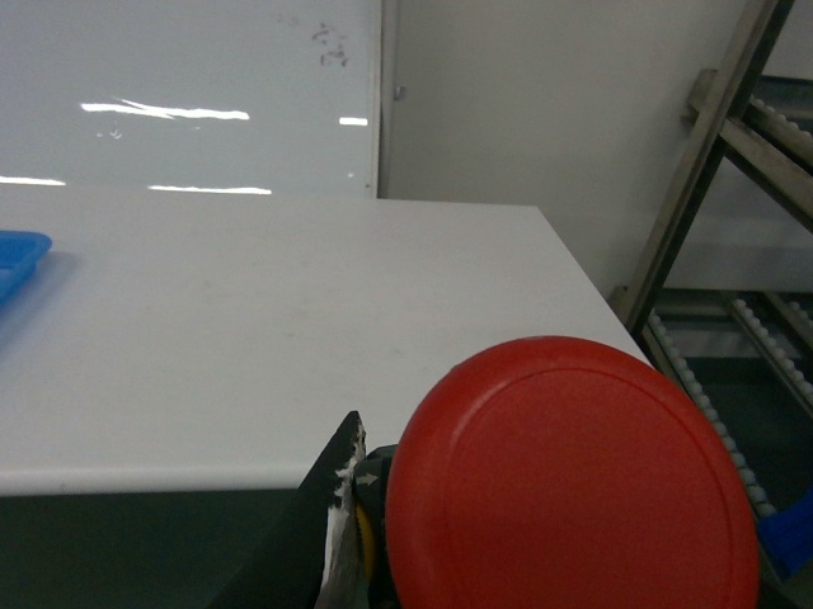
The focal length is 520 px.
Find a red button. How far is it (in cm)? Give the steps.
Pixel: (571, 475)
Edges: (390, 472), (736, 472)
Apparent size = 736 - 390 = 346 px
True size ≈ 4.3 cm
Depth = focal length · true size / apparent size = 520 · 4.3 / 346 = 6.5 cm
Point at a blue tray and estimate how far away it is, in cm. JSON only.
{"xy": [19, 259], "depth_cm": 52.5}
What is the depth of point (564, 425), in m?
0.06
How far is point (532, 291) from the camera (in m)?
0.62
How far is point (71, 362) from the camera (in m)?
0.44
